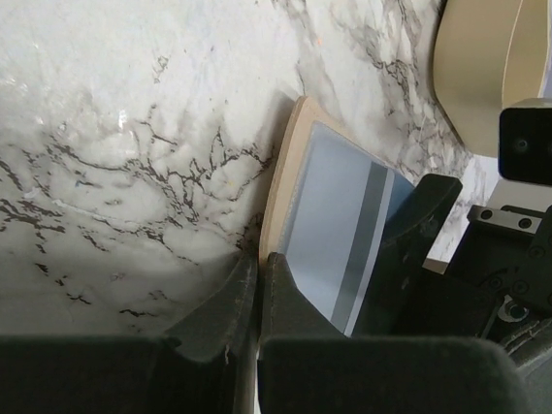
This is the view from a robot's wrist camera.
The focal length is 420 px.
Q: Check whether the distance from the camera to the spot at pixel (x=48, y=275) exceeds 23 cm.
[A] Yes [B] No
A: B
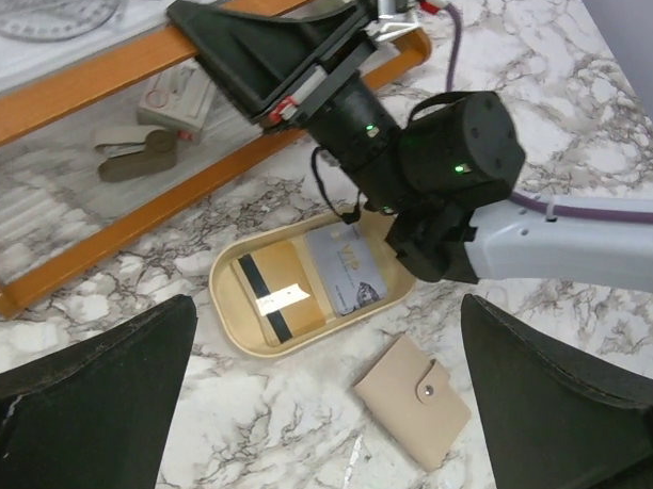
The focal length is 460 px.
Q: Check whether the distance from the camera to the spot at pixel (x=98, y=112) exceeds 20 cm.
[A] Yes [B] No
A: A
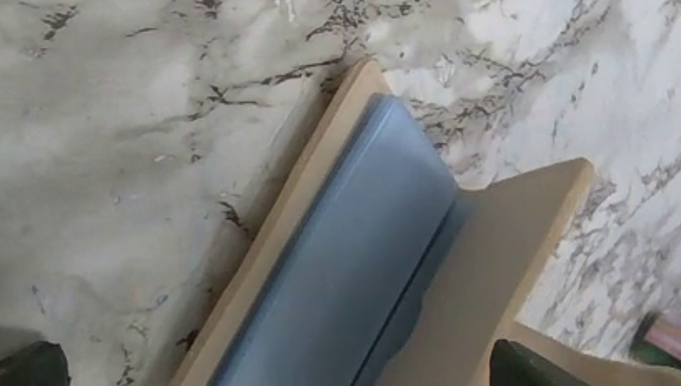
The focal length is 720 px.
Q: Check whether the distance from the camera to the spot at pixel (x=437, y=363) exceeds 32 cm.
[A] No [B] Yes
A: A
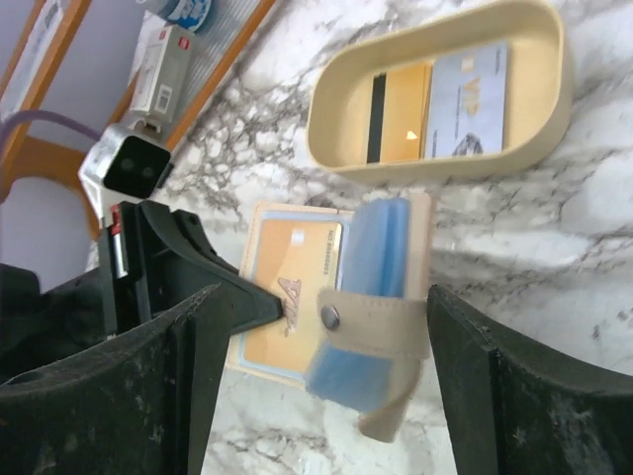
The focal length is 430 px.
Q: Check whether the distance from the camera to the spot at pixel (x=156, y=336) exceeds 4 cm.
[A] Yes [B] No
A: A
